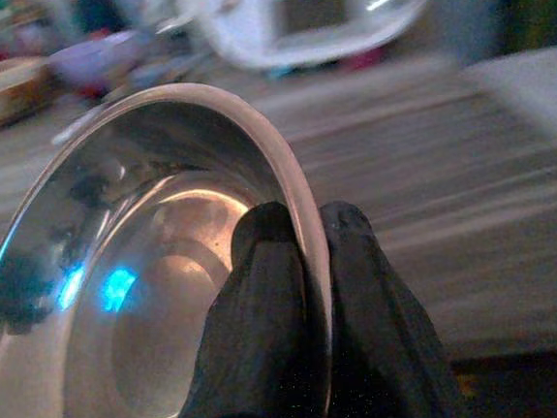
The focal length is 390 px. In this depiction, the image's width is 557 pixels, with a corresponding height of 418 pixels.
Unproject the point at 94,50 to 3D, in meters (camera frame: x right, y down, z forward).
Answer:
(-0.264, -0.227, 0.549)

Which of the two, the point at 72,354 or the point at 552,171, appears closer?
the point at 72,354

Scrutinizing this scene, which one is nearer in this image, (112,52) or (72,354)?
(72,354)

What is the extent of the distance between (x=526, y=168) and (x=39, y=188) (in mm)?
246

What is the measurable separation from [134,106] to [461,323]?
142 millimetres

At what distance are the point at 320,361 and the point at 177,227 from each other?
0.323 feet

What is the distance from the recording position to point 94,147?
5.80 inches

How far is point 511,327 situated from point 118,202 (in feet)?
0.53

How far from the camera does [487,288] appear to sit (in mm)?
160

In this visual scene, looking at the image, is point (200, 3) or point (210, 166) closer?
point (210, 166)

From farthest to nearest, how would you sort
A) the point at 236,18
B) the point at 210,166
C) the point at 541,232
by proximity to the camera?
1. the point at 236,18
2. the point at 541,232
3. the point at 210,166

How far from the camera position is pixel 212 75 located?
0.52m

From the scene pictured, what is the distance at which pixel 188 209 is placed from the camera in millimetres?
150

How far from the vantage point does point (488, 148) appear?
9.63 inches

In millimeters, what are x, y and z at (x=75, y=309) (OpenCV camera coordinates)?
(-87, 43, 167)

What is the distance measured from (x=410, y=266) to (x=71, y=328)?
149mm

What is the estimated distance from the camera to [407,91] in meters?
0.35

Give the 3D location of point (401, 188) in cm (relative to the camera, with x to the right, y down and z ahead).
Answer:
(7.1, -1.2, 22.7)

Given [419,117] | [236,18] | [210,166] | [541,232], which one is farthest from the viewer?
[236,18]

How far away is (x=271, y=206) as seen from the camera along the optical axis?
8.7 cm

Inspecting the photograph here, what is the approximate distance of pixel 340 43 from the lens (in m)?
0.44

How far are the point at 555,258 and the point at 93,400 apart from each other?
0.635 ft

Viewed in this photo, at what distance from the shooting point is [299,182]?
8.1 centimetres
